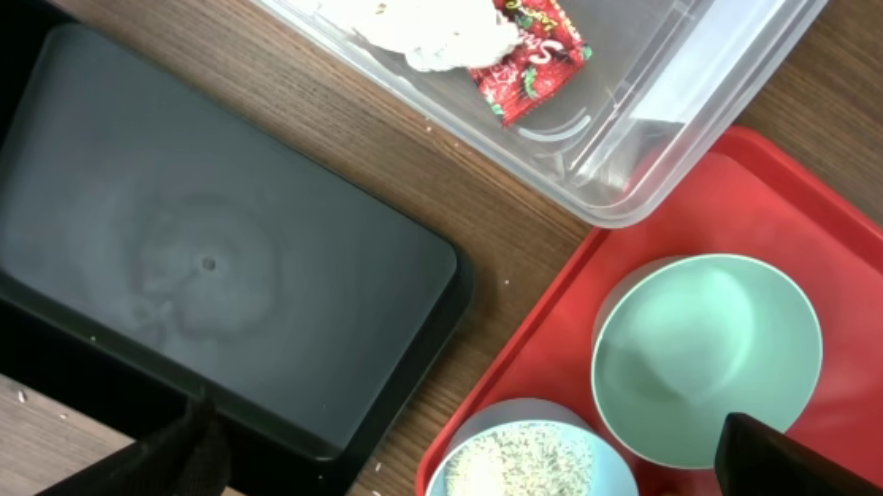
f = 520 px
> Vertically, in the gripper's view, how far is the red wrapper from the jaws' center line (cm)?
Up: 3.8 centimetres.
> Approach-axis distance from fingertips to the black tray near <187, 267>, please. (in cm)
19.3 centimetres.
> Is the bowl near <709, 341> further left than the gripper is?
Nope.
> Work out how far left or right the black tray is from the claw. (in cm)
Left: 16.4 centimetres.
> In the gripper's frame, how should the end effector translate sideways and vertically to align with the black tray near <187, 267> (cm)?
Left: 16.4 centimetres, down: 6.2 centimetres.
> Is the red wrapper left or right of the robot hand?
Right.
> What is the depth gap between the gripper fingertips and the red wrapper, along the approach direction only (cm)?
20.0 centimetres.
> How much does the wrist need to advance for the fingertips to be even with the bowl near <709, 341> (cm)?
18.6 centimetres.
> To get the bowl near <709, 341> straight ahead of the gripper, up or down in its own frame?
Down.
